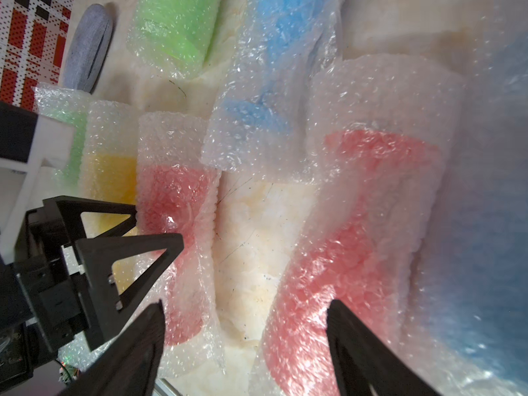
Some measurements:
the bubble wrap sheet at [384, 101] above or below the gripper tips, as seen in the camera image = Above.
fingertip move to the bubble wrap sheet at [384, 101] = Right: 89 mm, up: 75 mm, forward: 90 mm.
